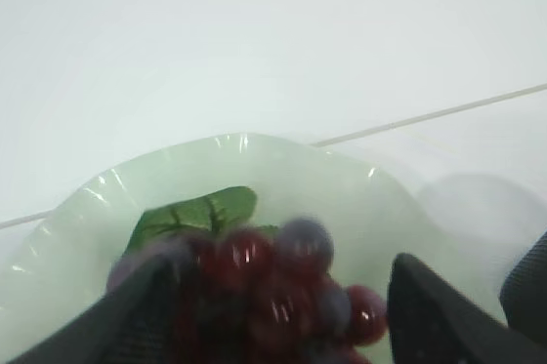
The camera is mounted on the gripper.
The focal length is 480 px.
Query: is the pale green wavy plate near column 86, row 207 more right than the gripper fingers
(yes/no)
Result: no
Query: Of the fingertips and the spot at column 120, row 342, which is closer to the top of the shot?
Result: the fingertips
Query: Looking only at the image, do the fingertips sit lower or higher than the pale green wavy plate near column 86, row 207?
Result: lower
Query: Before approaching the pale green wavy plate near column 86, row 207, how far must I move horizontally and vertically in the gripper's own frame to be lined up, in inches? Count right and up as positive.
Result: (-3.5, -1.1)
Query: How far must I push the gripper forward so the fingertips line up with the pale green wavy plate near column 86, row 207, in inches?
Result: 3.9
